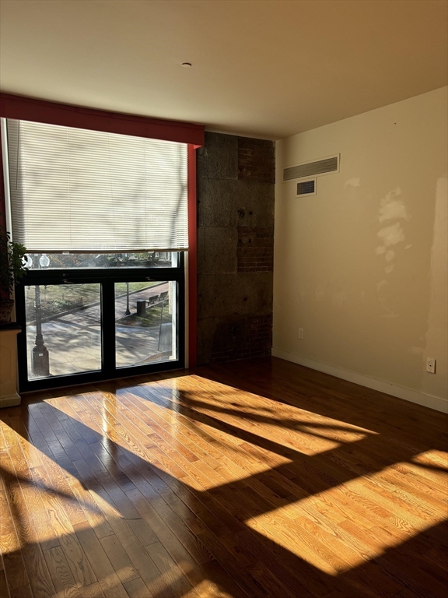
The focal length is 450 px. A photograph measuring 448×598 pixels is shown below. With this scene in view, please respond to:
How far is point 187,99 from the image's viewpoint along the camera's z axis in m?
3.95

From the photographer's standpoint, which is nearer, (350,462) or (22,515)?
(22,515)

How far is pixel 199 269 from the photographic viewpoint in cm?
516

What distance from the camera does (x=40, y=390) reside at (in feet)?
14.3

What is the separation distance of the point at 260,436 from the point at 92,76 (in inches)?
117

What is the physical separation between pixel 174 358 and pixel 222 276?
43.3 inches

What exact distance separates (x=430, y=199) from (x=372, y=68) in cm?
120

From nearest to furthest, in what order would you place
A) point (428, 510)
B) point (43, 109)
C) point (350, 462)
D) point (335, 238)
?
point (428, 510), point (350, 462), point (43, 109), point (335, 238)

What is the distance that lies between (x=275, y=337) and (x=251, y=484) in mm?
3189

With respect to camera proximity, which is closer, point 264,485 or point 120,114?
point 264,485

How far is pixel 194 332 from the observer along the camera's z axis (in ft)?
16.9

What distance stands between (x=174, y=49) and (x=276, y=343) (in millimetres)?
3723

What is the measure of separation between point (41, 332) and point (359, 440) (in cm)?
300

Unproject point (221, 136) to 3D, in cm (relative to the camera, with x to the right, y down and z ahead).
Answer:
(-3, -184, 514)

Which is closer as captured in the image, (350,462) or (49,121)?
(350,462)

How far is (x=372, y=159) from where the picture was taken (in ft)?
14.2

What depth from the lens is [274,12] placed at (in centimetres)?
250

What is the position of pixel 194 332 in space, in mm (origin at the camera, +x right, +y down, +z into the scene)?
(-341, 377, 5160)

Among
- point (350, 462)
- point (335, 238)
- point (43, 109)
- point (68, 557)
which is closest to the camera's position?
point (68, 557)

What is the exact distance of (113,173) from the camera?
453 cm

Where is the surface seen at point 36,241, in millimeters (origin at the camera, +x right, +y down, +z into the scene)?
(-1738, -529, 4188)

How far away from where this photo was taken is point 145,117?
4523mm

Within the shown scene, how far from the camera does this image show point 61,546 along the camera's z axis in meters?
2.13
